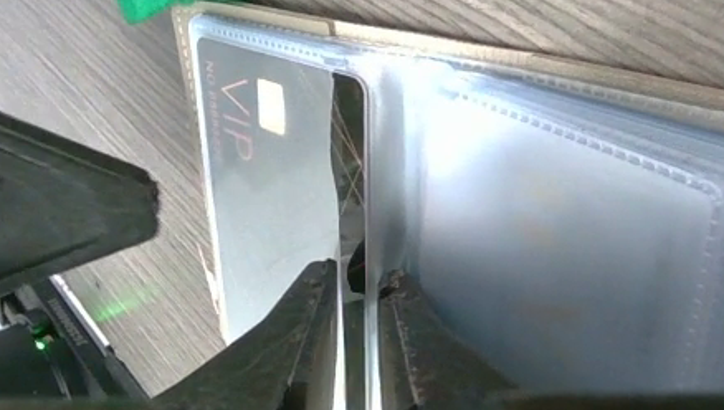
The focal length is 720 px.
the spot at pixel x=243, y=66 camera distance: 16.3 centimetres
the spot at pixel x=508, y=333 camera range: 12.1 centimetres
the spot at pixel x=587, y=334 → the spot at pixel x=576, y=329 length: 0.2 centimetres
